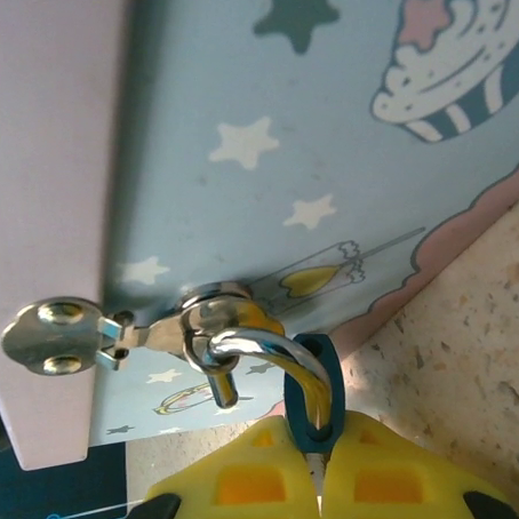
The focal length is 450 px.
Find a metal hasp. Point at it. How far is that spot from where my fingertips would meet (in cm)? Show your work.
Where the fingertips would meet: at (320, 444), depth ~ 9.3 cm
Metal hasp: at (58, 336), depth ~ 6.4 cm
Forward = object depth - fingertip depth = 6.4 - 9.3 = -2.9 cm
Right of the fingertips ~ -3.8 cm
Down from the fingertips ~ -2.6 cm
Total distance = sqrt(forward**2 + right**2 + down**2) = sqrt((-2.9)**2 + (-3.8)**2 + (-2.6)**2) = 5.4 cm
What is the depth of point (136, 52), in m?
0.04
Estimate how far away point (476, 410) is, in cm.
7.9
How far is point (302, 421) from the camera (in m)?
0.08
